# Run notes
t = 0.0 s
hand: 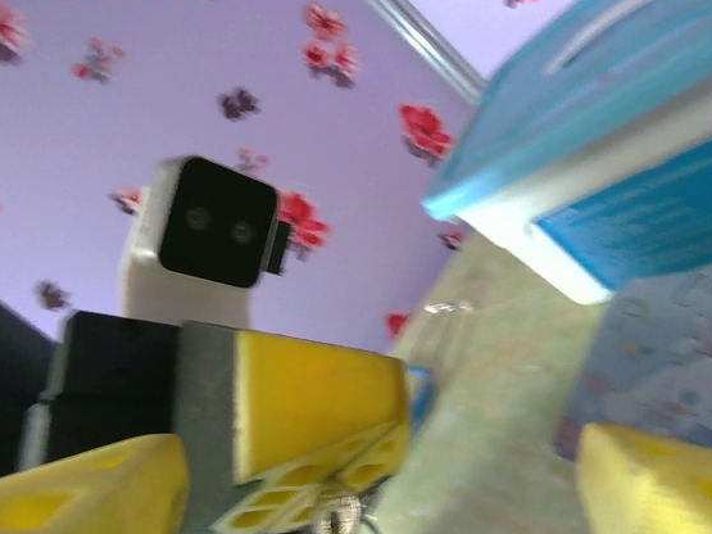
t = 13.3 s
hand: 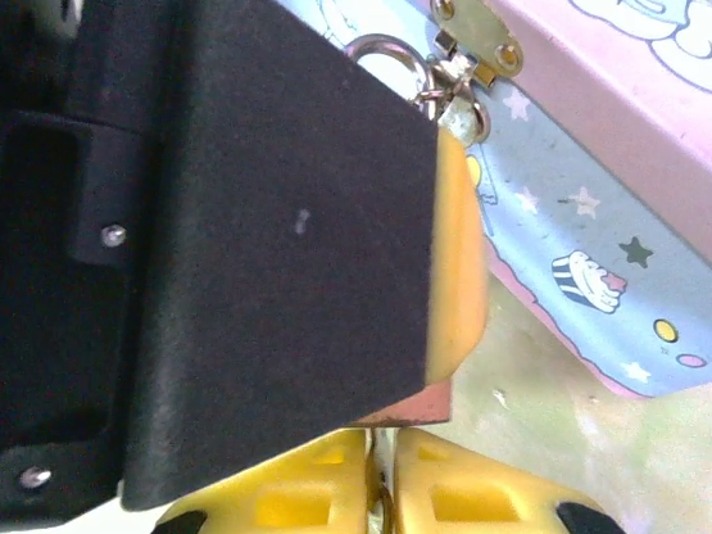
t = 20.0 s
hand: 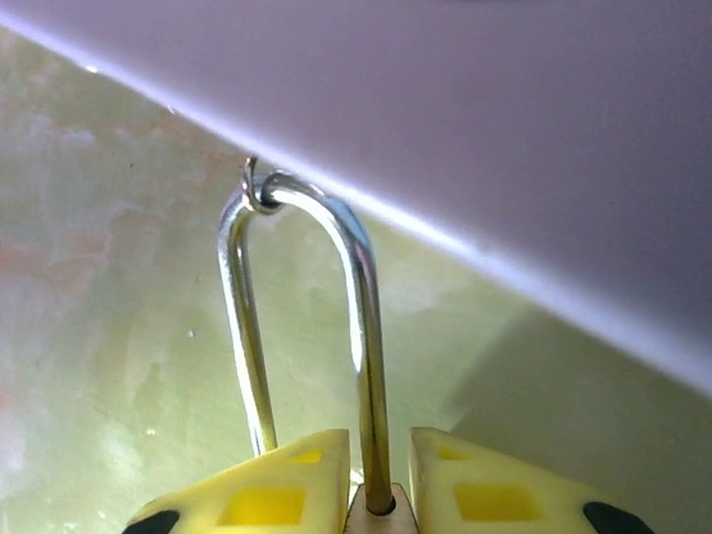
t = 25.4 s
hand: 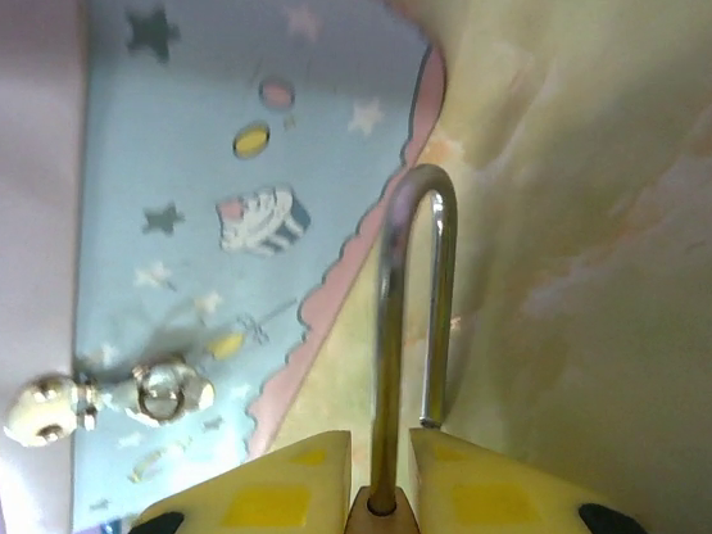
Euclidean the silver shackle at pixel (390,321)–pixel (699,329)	4.0 cm
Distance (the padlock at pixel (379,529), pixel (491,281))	4.3 cm
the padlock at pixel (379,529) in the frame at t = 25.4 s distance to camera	7.4 cm
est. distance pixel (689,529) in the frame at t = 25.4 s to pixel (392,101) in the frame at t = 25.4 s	7.4 cm
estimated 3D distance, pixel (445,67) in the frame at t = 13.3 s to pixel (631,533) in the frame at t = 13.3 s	12.5 cm
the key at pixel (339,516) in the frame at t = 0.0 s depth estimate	12.7 cm
